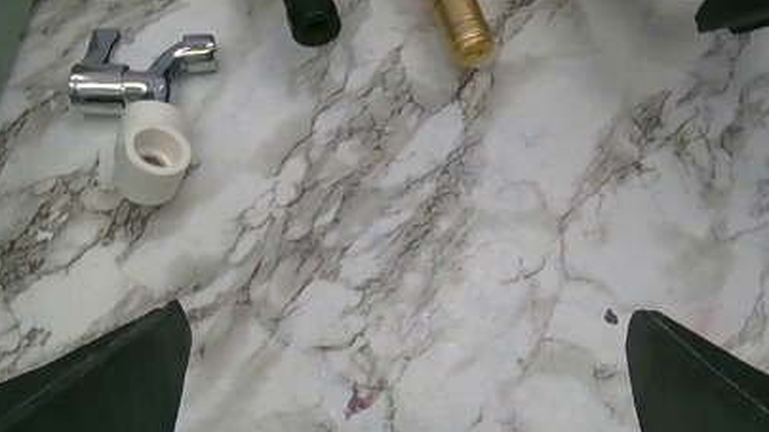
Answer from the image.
true width of the white cap at pixel (153,157) ... 0.037 m
max dimension of the white cap at pixel (153,157) ... 0.057 m
the white cap at pixel (153,157) distance to camera ... 0.398 m
